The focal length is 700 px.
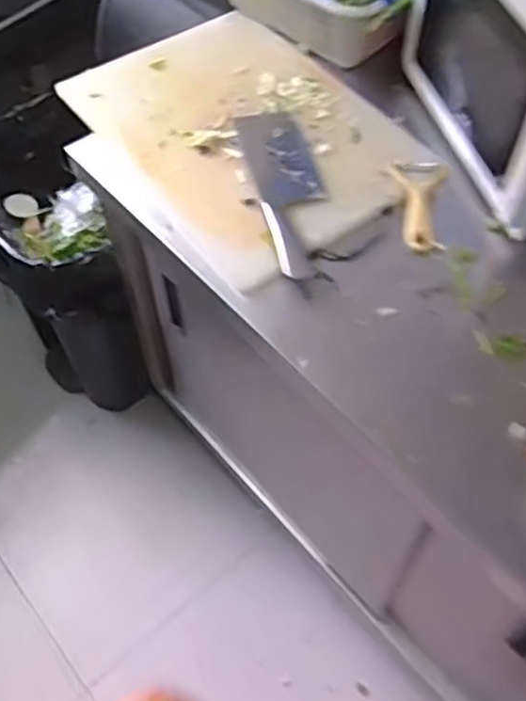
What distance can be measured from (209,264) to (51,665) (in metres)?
0.921

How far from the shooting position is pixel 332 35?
103.8cm

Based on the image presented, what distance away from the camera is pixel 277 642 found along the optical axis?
4.446ft

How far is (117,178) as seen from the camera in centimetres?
92.6

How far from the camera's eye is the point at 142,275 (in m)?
1.112

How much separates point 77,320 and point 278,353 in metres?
0.638

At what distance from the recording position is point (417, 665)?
3.832 ft

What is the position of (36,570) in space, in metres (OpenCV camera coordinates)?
(-0.461, 0.446, 1.453)

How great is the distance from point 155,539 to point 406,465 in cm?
90.9

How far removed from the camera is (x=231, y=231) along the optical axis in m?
0.873

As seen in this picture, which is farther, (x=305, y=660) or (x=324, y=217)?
(x=305, y=660)

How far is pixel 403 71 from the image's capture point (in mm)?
1011

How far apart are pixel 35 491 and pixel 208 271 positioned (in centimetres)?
89.7

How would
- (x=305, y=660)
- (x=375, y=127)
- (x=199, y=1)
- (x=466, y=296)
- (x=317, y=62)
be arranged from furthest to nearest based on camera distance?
(x=305, y=660) > (x=199, y=1) > (x=317, y=62) > (x=375, y=127) > (x=466, y=296)

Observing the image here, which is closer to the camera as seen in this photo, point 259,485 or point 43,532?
point 259,485

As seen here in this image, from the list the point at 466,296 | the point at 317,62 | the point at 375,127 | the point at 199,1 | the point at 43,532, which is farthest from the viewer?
the point at 43,532

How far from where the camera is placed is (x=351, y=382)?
0.749 meters

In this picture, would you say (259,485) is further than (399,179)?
Yes

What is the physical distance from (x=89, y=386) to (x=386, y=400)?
99.4cm

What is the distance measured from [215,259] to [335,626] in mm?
825

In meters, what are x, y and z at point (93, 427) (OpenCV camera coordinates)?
(-0.386, 0.173, 1.614)

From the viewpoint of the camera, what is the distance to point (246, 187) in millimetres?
887

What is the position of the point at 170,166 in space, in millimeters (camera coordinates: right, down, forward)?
(-122, -246, 922)
